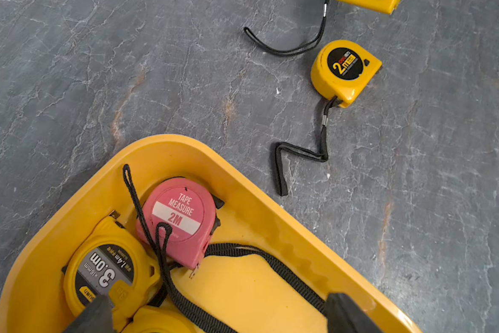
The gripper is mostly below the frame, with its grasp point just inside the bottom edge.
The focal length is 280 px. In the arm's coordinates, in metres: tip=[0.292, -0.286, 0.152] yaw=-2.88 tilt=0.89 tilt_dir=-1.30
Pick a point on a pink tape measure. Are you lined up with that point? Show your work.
Pink tape measure: pixel (182, 205)
Where the gripper would land, going straight down: (217, 299)
Offset right in the picture ≈ -0.028 m
Offset up in the picture ≈ 0.063 m
Picture right, in the arm's axes = (cos(yaw), sin(yaw)) = (cos(-2.88), sin(-2.88)) = (-0.966, -0.259)
Picture up, in the arm's axes = (-sin(yaw), cos(yaw)) = (0.259, -0.966)
Move = offset right × picture right + offset up × picture up = -0.028 × (-0.966, -0.259) + 0.063 × (0.259, -0.966) = (0.043, -0.054) m
Goal = tip + move = (0.292, -0.286) + (0.043, -0.054) = (0.335, -0.340) m
Length of the move = √(0.043² + (-0.054)²) = 0.069 m
Lined up (within 0.02 m)? 0.069 ≥ 0.02, so no
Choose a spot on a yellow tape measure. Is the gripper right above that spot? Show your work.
Yellow tape measure: pixel (111, 267)
Where the gripper would land, going straight down: (217, 299)
Offset right in the picture ≈ -0.074 m
Offset up in the picture ≈ 0.021 m
Picture right, in the arm's axes = (cos(yaw), sin(yaw)) = (cos(-2.88), sin(-2.88)) = (-0.966, -0.259)
Picture up, in the arm's axes = (-sin(yaw), cos(yaw)) = (0.259, -0.966)
Move = offset right × picture right + offset up × picture up = -0.074 × (-0.966, -0.259) + 0.021 × (0.259, -0.966) = (0.077, -0.001) m
Goal = tip + move = (0.292, -0.286) + (0.077, -0.001) = (0.369, -0.287) m
Length of the move = √(0.077² + (-0.001)²) = 0.077 m
Lined up (within 0.02 m)? 0.077 ≥ 0.02, so no
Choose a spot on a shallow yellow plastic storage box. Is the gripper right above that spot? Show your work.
Shallow yellow plastic storage box: pixel (235, 286)
Where the gripper would land, going straight down: (217, 299)
Offset right in the picture ≈ 0.014 m
Offset up in the picture ≈ 0.010 m
Picture right, in the arm's axes = (cos(yaw), sin(yaw)) = (cos(-2.88), sin(-2.88)) = (-0.966, -0.259)
Picture up, in the arm's axes = (-sin(yaw), cos(yaw)) = (0.259, -0.966)
Move = offset right × picture right + offset up × picture up = 0.014 × (-0.966, -0.259) + 0.010 × (0.259, -0.966) = (-0.011, -0.013) m
Goal = tip + move = (0.292, -0.286) + (-0.011, -0.013) = (0.281, -0.299) m
Length of the move = √((-0.011)² + (-0.013)²) = 0.017 m
Lined up (within 0.02 m)? 0.017 < 0.02, so yes
